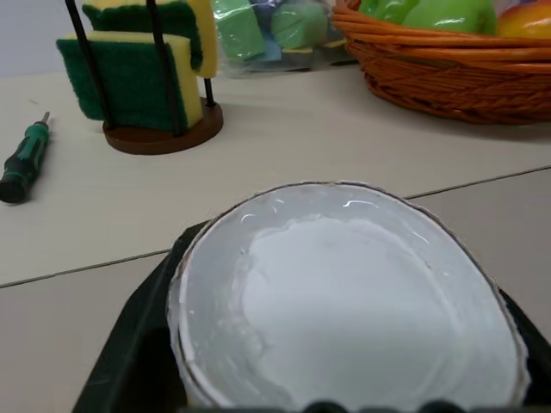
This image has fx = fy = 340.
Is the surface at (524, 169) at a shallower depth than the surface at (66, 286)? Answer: no
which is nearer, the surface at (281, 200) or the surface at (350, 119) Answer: the surface at (281, 200)
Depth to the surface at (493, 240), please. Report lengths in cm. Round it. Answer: about 17 cm
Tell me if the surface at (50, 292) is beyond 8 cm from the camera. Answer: yes
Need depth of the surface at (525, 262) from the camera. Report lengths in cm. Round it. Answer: about 16 cm
